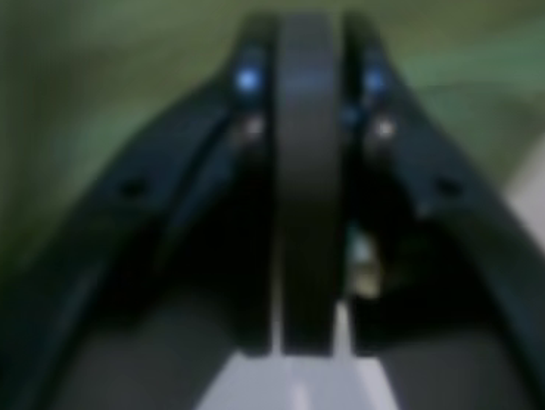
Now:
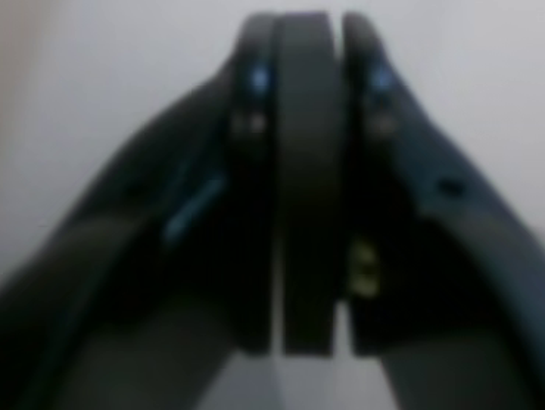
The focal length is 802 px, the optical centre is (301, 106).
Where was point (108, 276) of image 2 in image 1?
on the gripper
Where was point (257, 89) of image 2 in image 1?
on the gripper
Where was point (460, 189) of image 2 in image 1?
on the gripper
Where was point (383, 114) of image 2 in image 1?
on the gripper
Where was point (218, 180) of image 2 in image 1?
on the gripper
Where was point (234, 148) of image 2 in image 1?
on the gripper
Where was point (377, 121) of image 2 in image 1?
on the gripper
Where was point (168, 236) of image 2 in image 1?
on the gripper
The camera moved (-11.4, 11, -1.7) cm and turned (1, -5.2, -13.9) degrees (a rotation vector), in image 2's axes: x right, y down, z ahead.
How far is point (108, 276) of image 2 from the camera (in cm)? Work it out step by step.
Match in image 1: it moves with the camera, so can't triangulate
Depth by eye ≈ 7.3 cm
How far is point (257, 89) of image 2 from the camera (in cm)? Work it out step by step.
Match in image 1: it moves with the camera, so can't triangulate
Depth by eye ≈ 10.0 cm
